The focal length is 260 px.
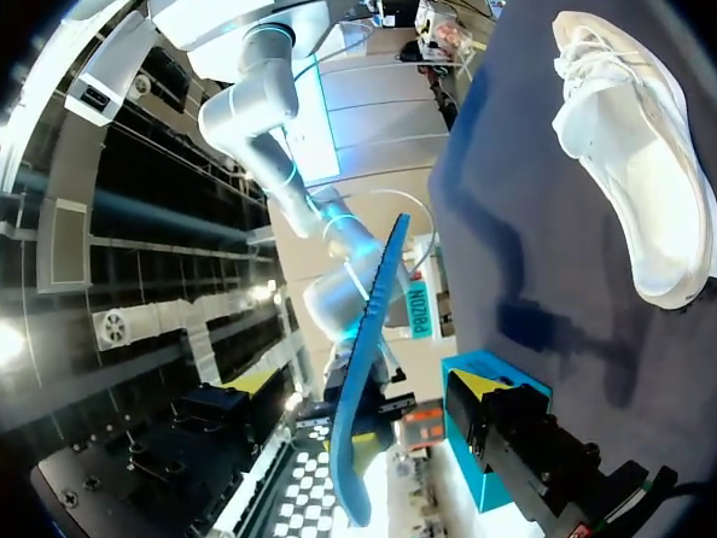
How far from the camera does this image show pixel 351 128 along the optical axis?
7.039 feet

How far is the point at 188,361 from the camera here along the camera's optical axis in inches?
162.94

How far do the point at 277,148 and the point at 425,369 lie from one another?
8.216 ft

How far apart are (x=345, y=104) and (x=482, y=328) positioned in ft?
7.68

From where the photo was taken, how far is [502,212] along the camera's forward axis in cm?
46.2

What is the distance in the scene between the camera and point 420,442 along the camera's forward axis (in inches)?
134.93

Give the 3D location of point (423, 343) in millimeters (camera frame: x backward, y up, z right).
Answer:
(-2410, -737, 641)

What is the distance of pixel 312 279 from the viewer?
7.580 ft

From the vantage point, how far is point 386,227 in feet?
7.18

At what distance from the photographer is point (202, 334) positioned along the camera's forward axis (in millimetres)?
4569

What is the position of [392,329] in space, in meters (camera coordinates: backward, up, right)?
(-2.407, -0.589, 0.331)

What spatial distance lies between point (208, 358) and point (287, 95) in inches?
224.08

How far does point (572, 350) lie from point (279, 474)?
7.53 meters

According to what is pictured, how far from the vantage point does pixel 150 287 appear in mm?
3471

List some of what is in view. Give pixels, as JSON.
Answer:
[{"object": "white shoe", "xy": [640, 162]}, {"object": "insole", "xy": [372, 343]}]

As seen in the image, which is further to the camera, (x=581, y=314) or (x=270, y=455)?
(x=270, y=455)

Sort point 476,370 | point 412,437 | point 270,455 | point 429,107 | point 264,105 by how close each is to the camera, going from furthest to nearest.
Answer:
point 270,455 → point 412,437 → point 429,107 → point 476,370 → point 264,105

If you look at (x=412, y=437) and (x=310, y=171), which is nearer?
(x=310, y=171)
